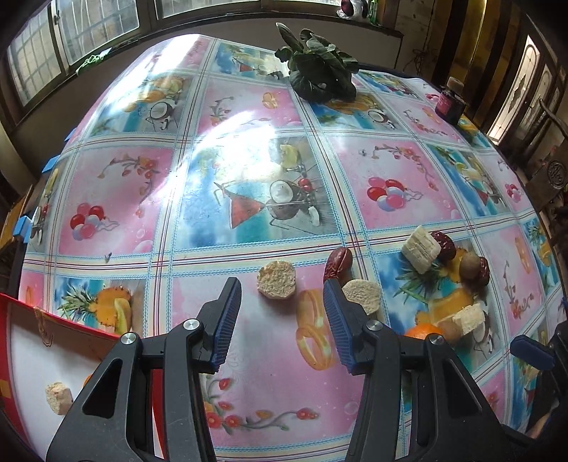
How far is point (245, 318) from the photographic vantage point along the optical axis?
131 millimetres

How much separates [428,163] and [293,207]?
0.614 ft

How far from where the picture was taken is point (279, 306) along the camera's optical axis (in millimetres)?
136

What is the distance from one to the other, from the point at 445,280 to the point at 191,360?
0.619 ft

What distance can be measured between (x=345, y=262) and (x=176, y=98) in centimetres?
28.1

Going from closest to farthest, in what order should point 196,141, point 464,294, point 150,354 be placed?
point 150,354
point 464,294
point 196,141

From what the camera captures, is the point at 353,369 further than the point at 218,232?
No

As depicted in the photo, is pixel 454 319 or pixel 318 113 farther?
pixel 318 113

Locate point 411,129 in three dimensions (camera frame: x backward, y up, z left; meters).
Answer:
(-0.255, 0.151, -0.191)

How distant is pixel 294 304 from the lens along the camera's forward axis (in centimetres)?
13.7

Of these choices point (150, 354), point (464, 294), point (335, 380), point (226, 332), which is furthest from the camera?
point (464, 294)

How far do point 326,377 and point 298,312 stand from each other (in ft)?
0.154

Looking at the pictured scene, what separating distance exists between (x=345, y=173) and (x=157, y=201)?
0.179m

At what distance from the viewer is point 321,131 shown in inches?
9.14

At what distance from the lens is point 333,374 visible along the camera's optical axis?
0.371 feet

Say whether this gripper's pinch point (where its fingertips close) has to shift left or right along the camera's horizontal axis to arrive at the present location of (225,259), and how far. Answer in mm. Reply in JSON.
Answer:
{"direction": "left", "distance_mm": 39}

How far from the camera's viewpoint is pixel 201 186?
0.611ft

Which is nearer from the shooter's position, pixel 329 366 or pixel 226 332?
pixel 226 332

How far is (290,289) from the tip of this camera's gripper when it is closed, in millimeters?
6

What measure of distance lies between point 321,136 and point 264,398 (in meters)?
0.247

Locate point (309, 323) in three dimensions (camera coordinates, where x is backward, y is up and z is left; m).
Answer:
(-0.130, -0.058, -0.018)

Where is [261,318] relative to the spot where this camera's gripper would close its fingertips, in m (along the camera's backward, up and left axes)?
(-0.001, -0.020, 0.013)

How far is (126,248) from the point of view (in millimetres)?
154

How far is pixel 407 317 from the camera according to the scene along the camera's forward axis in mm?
130

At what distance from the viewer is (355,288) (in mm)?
127

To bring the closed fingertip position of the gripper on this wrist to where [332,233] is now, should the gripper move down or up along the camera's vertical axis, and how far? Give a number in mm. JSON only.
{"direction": "up", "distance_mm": 34}

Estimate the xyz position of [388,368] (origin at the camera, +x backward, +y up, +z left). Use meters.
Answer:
(-0.054, -0.044, -0.034)
